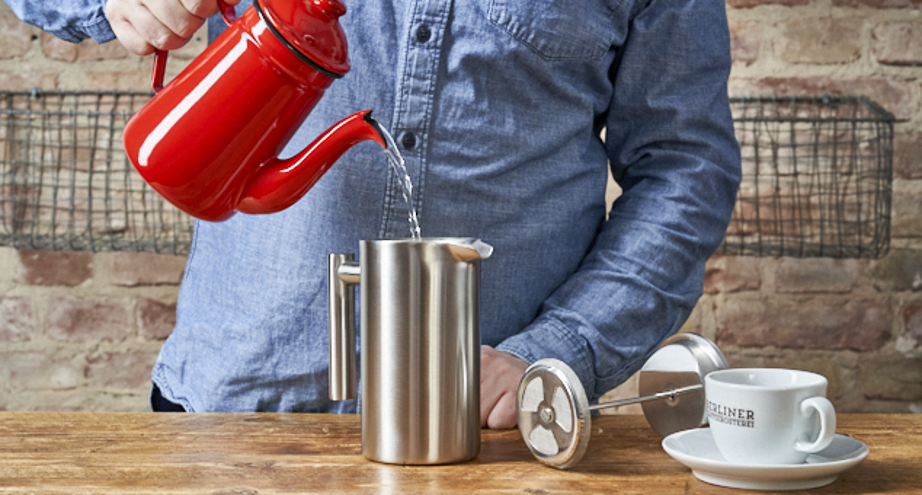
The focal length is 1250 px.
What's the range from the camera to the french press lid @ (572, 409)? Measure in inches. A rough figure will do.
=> approximately 40 inches
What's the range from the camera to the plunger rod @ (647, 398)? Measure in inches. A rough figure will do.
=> approximately 44 inches
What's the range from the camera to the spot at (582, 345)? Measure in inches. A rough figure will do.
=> approximately 53 inches
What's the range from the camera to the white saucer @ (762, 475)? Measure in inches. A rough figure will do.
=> approximately 38 inches
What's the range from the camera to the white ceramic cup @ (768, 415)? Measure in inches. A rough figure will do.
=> approximately 39 inches
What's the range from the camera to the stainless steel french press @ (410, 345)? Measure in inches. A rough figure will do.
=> approximately 40 inches
